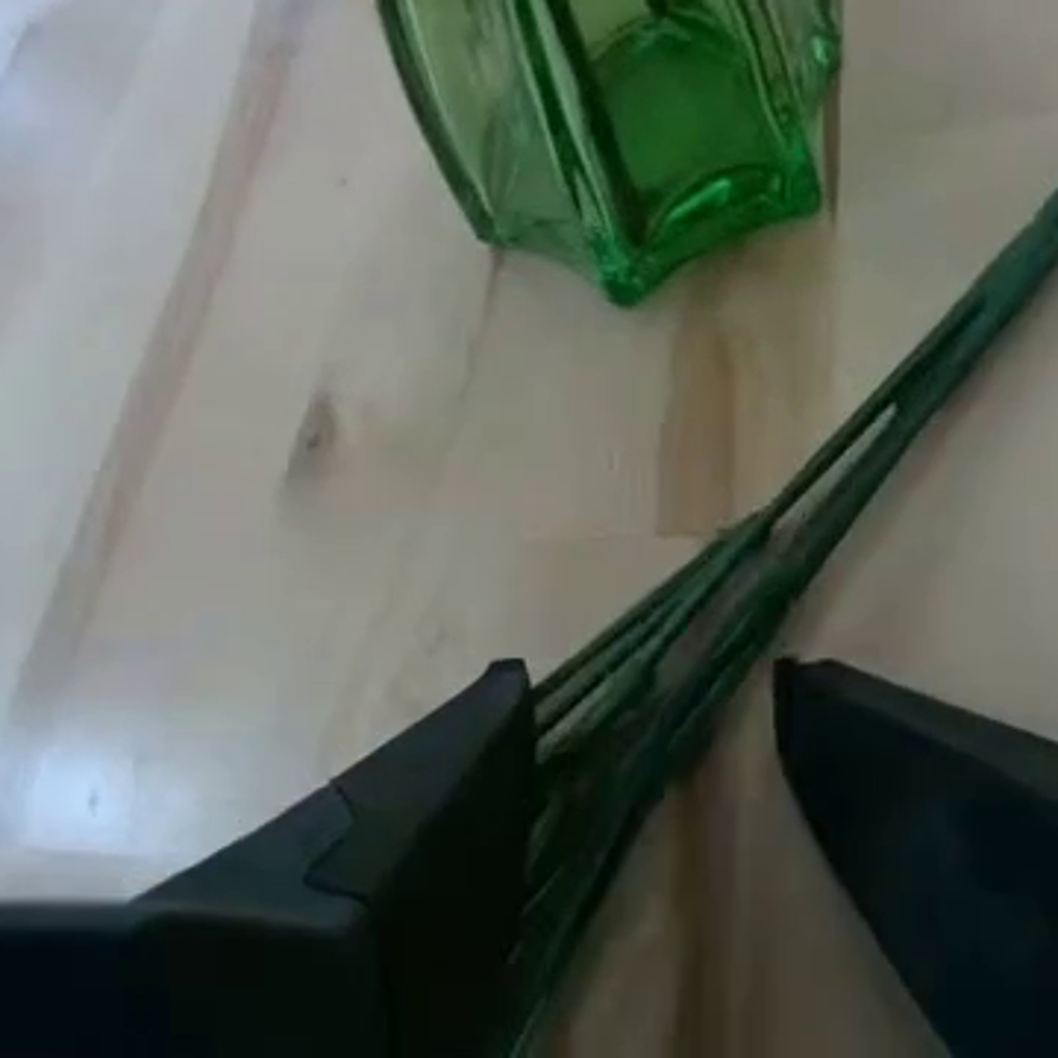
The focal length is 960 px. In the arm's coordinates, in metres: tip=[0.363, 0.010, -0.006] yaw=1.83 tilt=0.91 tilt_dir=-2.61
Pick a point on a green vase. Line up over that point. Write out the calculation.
Green vase: at (618, 133)
Going straight down, the gripper lands at: (719, 711)
Gap right in the image ≈ -0.004 m
Gap up in the image ≈ 0.072 m
Image right, in the arm's axes = (cos(yaw), sin(yaw)) = (cos(1.83), sin(1.83)) = (-0.256, 0.967)
Image up, in the arm's axes = (-sin(yaw), cos(yaw)) = (-0.967, -0.256)
Move = gap right * image right + gap up * image up = -0.004 * (-0.256, 0.967) + 0.072 * (-0.967, -0.256) = (-0.069, -0.022) m
Goal = tip + move = (0.363, 0.010) + (-0.069, -0.022) = (0.294, -0.012) m
Distance to move = sqrt((-0.069)^2 + (-0.022)^2) = 0.072 m
Lined up already (within 0.02 m)? 0.072 >= 0.02, so no
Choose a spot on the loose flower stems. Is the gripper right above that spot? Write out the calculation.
Loose flower stems: at (947, 360)
Going straight down, the gripper lands at: (719, 711)
Gap right in the image ≈ 0.033 m
Gap up in the image ≈ 0.042 m
Image right, in the arm's axes = (cos(yaw), sin(yaw)) = (cos(1.83), sin(1.83)) = (-0.256, 0.967)
Image up, in the arm's axes = (-sin(yaw), cos(yaw)) = (-0.967, -0.256)
Move = gap right * image right + gap up * image up = 0.033 * (-0.256, 0.967) + 0.042 * (-0.967, -0.256) = (-0.049, 0.021) m
Goal = tip + move = (0.363, 0.010) + (-0.049, 0.021) = (0.314, 0.031) m
Distance to move = sqrt((-0.049)^2 + 0.021^2) = 0.053 m
Lined up (within 0.02 m)? 0.053 >= 0.02, so no
